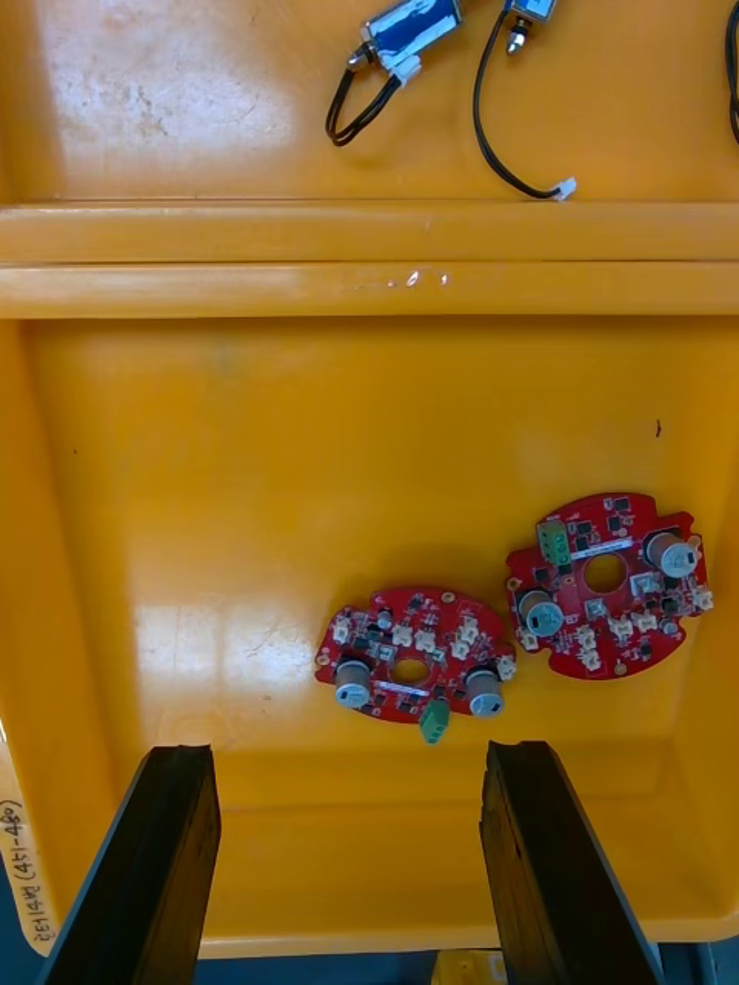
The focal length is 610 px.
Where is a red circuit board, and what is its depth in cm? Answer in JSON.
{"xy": [639, 617], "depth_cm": 27.7}
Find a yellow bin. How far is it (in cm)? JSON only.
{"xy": [222, 377], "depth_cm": 24.6}
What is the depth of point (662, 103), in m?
0.216
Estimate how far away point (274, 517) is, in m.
0.269
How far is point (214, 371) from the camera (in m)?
0.245
